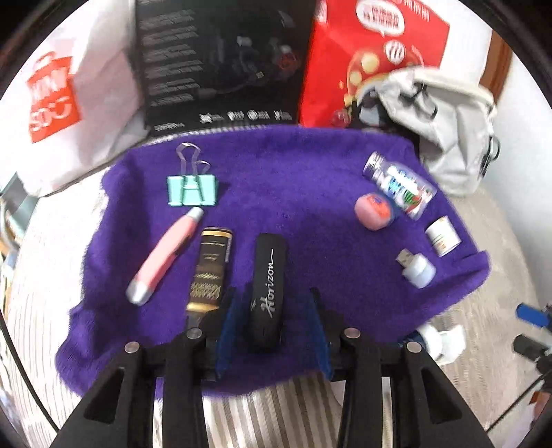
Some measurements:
Give me the difference in range between point (411, 236) and point (240, 406), the first being farther. 3.0 inches.
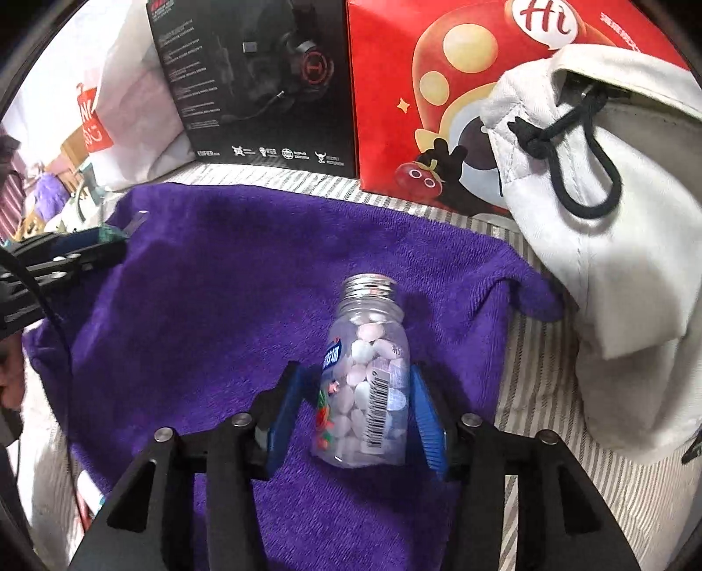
Give me the difference in range between point (493, 370) and point (446, 466), the first being farther. 1.3 inches.
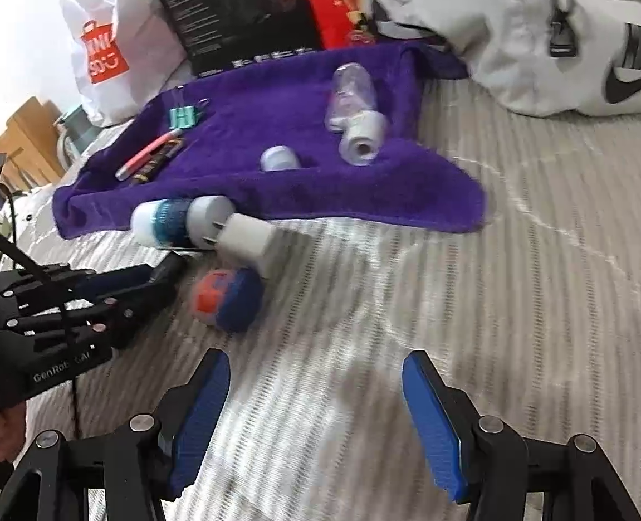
Give me the difference in range between point (254, 54) and point (221, 452), the first being farther. 10.3 inches.
